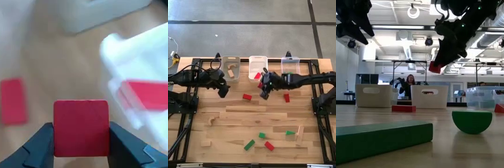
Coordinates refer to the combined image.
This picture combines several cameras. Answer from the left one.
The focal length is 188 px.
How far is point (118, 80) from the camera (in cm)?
19.8
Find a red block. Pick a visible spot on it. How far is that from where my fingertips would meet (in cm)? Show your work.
Where the fingertips would meet: pixel (79, 130), depth ≈ 10.9 cm
Red block: pixel (80, 128), depth ≈ 10.1 cm
Forward = object depth - fingertip depth = 10.1 - 10.9 = -0.8 cm
Right of the fingertips ≈ 0.0 cm
Down from the fingertips ≈ -0.3 cm
Straight-line distance = √(forward² + right² + down²) = √((-0.8)² + 0.0² + (-0.3)²) = 0.9 cm
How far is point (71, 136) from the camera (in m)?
0.100
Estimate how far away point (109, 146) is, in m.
0.091
